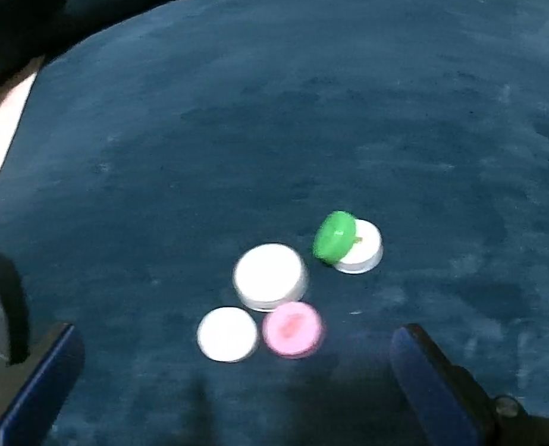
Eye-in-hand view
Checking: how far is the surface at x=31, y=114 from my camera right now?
Roughly 38 centimeters from the viewpoint.
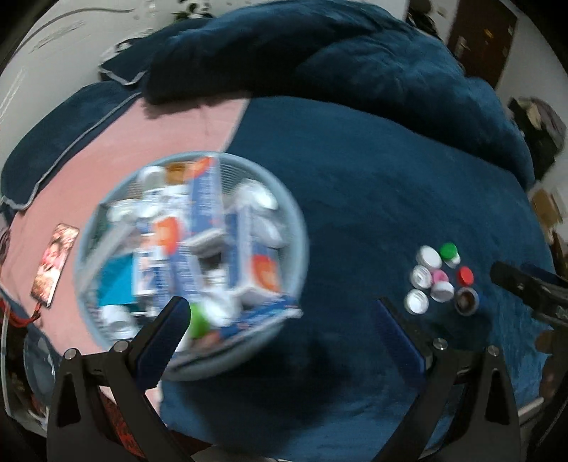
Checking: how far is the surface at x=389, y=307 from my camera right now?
Roughly 9 centimeters from the viewpoint.
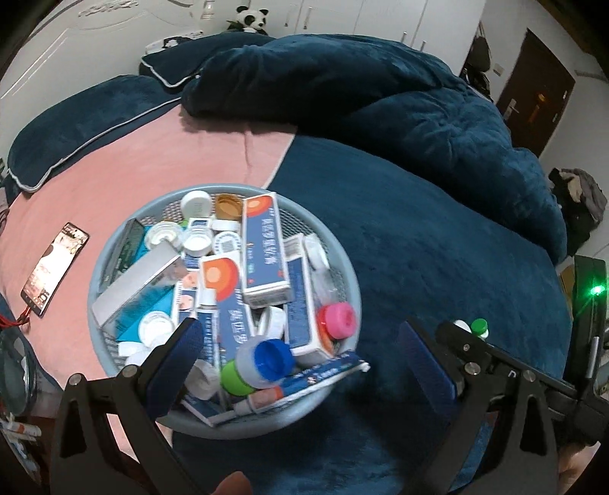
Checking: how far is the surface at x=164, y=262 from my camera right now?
Roughly 16 centimeters from the viewpoint.
